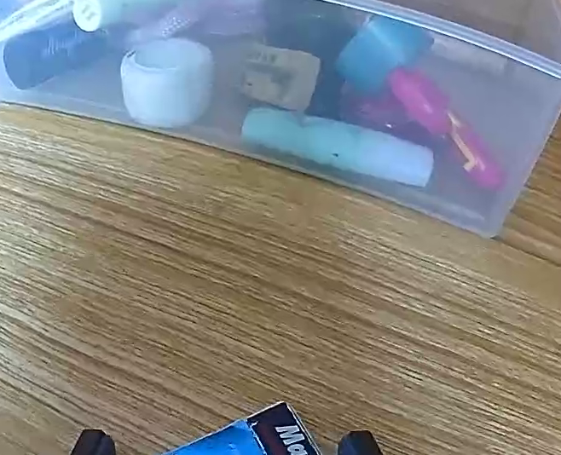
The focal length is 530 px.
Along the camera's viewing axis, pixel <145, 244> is 17cm out.
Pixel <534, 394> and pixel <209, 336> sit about 10cm from each other.
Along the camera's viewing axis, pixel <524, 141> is 15cm out.
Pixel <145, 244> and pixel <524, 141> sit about 13cm from each other.
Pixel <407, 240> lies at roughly 18cm from the camera.
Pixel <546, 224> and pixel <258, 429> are 14cm apart.
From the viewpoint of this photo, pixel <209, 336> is 14cm away.
